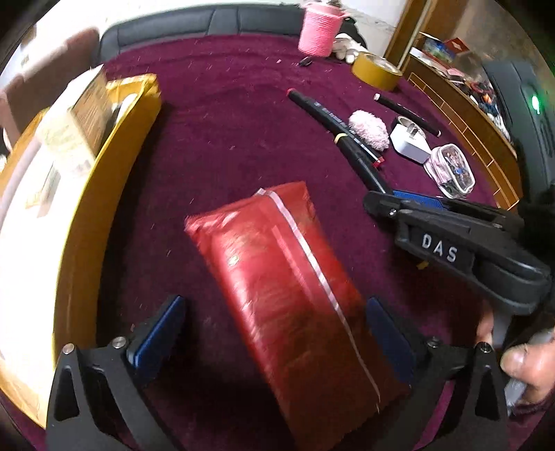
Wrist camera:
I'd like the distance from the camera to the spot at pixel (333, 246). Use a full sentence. The depth of the spot at pixel (333, 246) is 14.4 cm.
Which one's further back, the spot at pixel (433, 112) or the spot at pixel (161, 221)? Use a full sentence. Between the spot at pixel (433, 112) and the spot at pixel (161, 221), the one lying at greater depth is the spot at pixel (433, 112).
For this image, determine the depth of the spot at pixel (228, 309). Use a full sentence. The spot at pixel (228, 309) lies at roughly 11.4 cm from the camera.
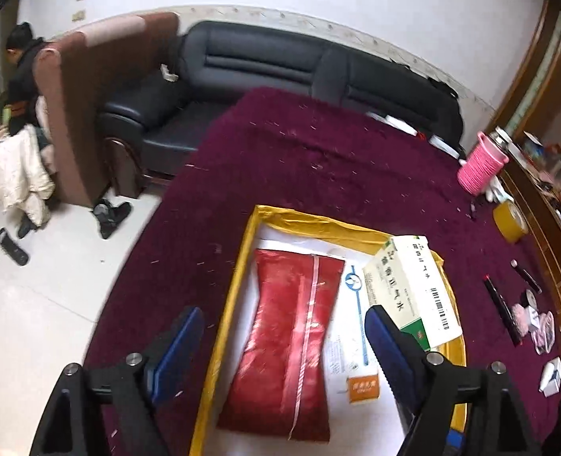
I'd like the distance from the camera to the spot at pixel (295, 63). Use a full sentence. The depth of the spot at pixel (295, 63) is 111.2 cm.
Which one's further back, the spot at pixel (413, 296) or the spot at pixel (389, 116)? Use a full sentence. Between the spot at pixel (413, 296) and the spot at pixel (389, 116), the one lying at greater depth is the spot at pixel (389, 116).
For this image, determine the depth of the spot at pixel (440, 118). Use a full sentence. The spot at pixel (440, 118) lies at roughly 120.3 cm from the camera.
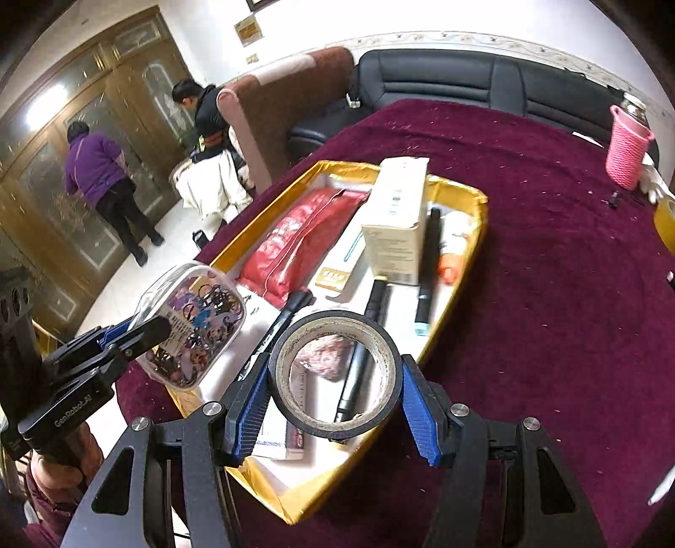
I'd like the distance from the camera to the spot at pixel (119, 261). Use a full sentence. The depth of the spot at pixel (119, 261) is 215.9 cm.
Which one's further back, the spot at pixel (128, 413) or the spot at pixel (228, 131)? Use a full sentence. Between the spot at pixel (128, 413) and the spot at pixel (228, 131), the one lying at greater depth is the spot at pixel (228, 131).
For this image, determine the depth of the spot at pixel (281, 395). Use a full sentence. The spot at pixel (281, 395) lies at roughly 10.1 cm from the camera.
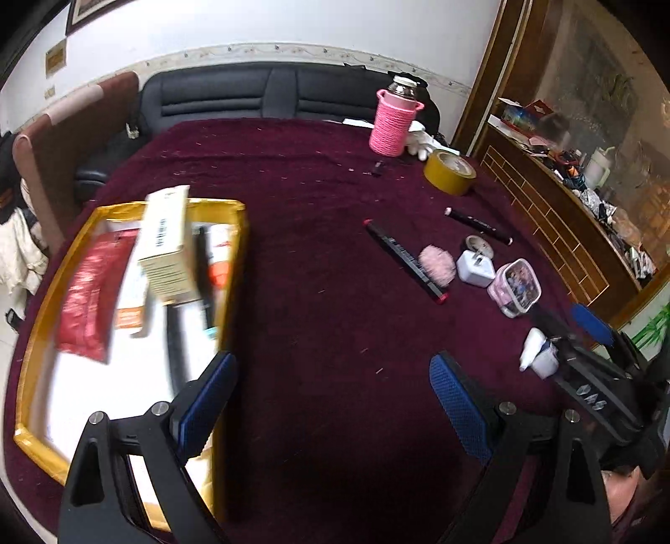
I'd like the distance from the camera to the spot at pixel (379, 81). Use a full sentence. The depth of the spot at pixel (379, 81) is 114.9 cm.
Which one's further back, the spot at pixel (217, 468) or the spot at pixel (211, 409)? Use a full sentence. Between the spot at pixel (217, 468) and the spot at pixel (211, 409), the one lying at greater depth is the spot at pixel (217, 468).
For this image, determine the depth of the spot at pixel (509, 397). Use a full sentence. The spot at pixel (509, 397) lies at roughly 22.2 cm from the camera.
